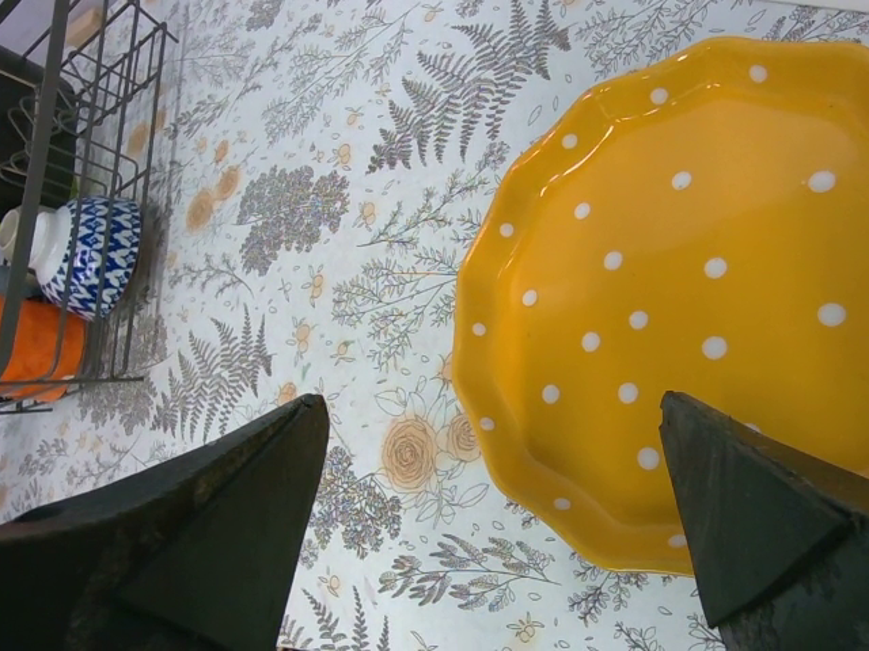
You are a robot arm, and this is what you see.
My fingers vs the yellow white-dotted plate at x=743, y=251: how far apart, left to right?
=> right by 89 mm
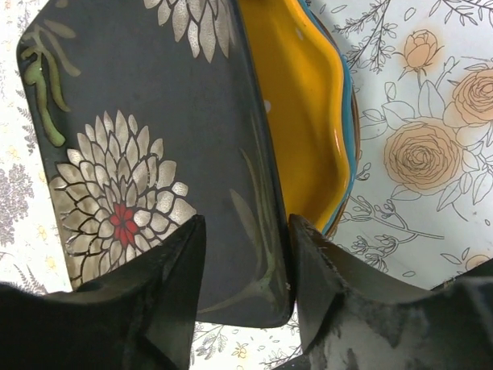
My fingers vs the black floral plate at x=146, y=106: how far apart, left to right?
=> left by 55 mm
